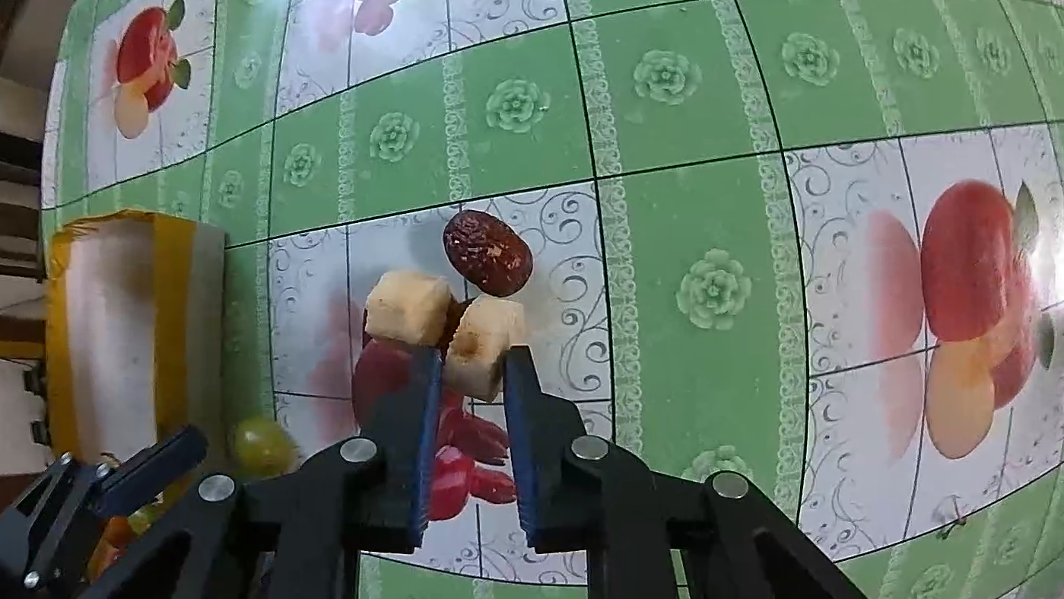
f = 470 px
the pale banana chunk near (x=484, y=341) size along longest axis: 0.028 m
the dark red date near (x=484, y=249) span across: 0.021 m
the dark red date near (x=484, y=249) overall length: 0.031 m
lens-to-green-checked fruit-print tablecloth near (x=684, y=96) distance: 0.132 m
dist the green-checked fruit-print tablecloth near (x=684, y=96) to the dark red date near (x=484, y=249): 0.080 m
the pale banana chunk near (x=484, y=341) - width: 0.015 m
